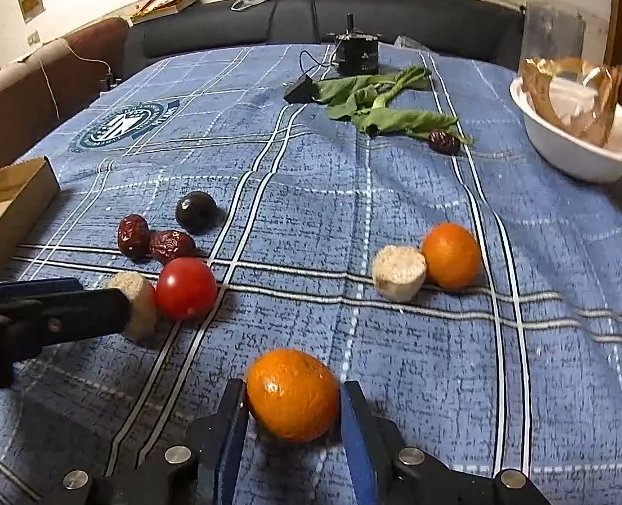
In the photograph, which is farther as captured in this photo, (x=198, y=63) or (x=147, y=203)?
(x=198, y=63)

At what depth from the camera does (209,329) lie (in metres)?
0.16

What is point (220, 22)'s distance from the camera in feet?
3.79

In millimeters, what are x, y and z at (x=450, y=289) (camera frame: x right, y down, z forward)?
(69, 17, 161)

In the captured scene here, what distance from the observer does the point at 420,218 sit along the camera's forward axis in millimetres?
200

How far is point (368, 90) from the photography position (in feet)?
1.11

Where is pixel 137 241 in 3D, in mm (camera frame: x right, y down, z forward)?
(-104, -9, 191)

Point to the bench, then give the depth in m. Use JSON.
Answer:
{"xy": [220, 26], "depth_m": 1.165}

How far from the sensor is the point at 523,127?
0.29 metres

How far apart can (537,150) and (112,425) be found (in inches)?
14.76

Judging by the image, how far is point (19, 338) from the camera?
7.1 cm

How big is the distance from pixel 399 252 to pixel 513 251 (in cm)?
7.7

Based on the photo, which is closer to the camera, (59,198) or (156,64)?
(59,198)

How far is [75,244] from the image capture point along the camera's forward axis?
0.22 meters

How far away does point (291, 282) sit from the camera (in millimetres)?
178

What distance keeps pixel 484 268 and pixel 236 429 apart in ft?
0.50

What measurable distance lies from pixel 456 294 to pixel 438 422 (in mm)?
68

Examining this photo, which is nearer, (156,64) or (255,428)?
(255,428)
